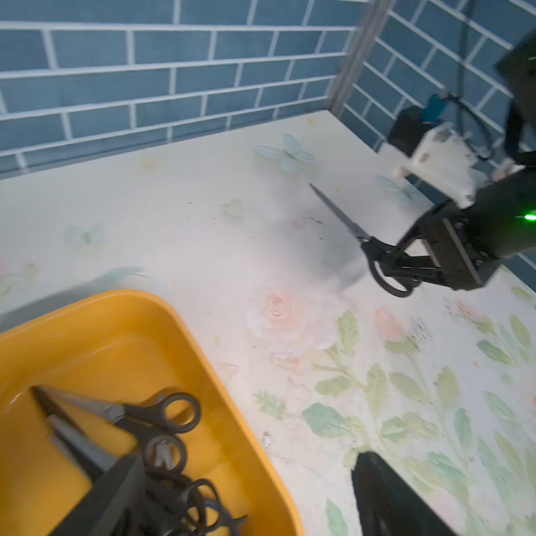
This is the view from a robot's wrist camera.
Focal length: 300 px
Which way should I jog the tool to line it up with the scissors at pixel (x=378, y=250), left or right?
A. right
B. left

A

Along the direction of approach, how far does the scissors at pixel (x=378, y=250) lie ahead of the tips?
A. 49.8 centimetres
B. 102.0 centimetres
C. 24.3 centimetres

C

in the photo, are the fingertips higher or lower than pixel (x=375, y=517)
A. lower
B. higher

B

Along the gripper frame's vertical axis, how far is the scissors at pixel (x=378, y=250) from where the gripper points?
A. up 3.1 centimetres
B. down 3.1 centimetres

B

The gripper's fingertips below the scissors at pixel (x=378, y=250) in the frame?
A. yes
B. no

A

